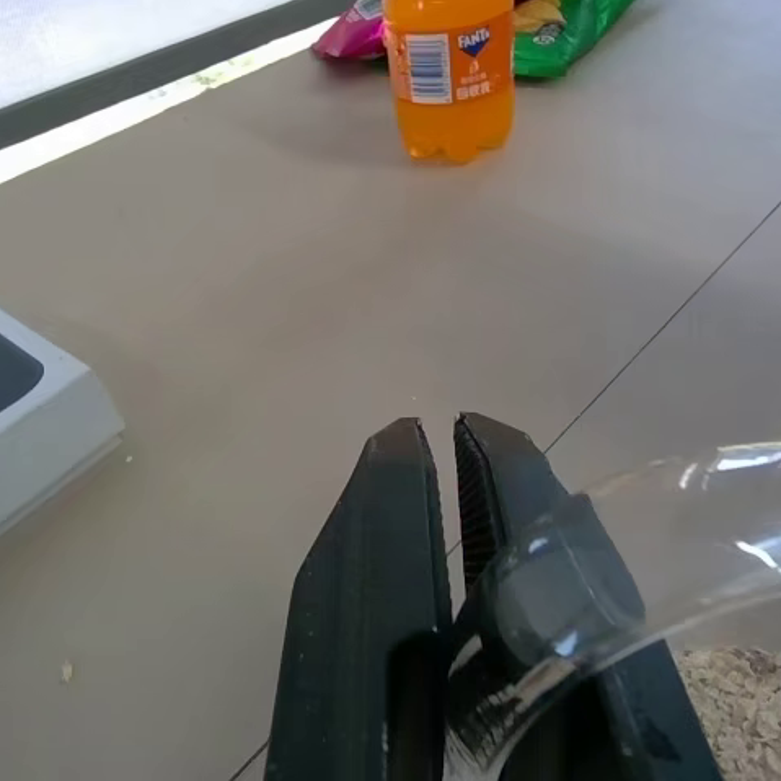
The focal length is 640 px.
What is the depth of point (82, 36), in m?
0.519
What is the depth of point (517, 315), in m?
0.232
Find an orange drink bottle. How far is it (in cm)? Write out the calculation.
Pixel: (452, 72)
Opposite edges: (392, 81), (512, 81)
Size in the image = 512 − 392 = 120 px
True size ≈ 5.9 cm
Distance from the camera = focal length × true size ÷ size in the image = 640 × 5.9 ÷ 120 = 31.5 cm
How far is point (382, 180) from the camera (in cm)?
32.6
